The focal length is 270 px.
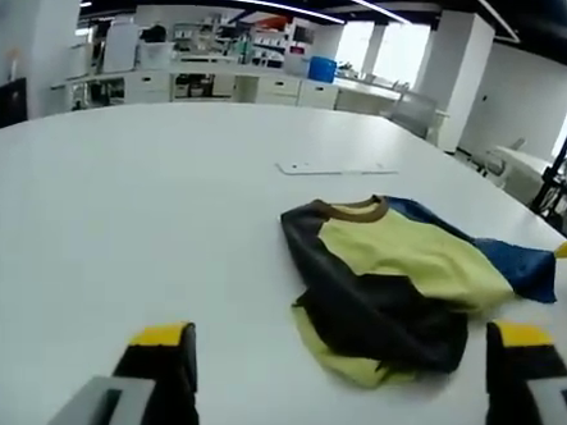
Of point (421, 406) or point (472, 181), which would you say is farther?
point (472, 181)

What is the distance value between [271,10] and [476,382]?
23.815 ft

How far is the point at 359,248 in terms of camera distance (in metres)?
0.325

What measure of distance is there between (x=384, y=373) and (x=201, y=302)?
18.1cm

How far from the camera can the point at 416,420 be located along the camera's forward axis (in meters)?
0.155

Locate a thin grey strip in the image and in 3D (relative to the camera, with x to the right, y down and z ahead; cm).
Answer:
(323, 174), at (7.9, -7.6, 53.5)

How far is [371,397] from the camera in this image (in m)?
0.179

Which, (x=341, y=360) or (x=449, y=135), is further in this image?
(x=449, y=135)

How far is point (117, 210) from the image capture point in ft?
1.114

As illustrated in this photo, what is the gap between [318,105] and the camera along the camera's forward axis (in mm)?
2458

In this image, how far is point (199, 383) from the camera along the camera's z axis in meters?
0.177

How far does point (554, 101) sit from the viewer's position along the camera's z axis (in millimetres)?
2414

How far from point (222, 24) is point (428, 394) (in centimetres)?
683.7

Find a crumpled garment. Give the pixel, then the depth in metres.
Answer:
(393, 284), 0.254 metres

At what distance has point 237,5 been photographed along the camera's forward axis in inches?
201.38

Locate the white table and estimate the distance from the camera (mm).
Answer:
[111, 208], 343 mm

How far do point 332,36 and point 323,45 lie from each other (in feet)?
1.084

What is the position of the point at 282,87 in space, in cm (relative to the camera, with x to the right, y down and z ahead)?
(-5.0, -111.5, 225.8)

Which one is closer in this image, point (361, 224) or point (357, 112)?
point (361, 224)

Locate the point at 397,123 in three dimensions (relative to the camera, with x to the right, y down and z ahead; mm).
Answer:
(1215, -991, 2662)
